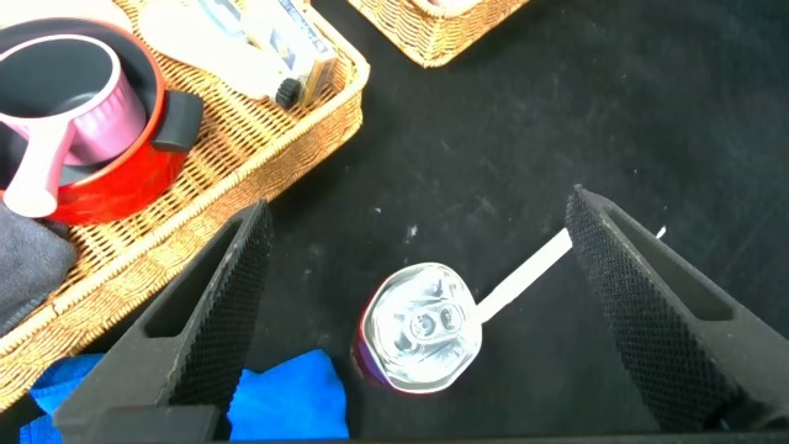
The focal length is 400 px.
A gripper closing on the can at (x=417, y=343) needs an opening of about 5.1 centimetres.
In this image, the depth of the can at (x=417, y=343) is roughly 16.8 centimetres.
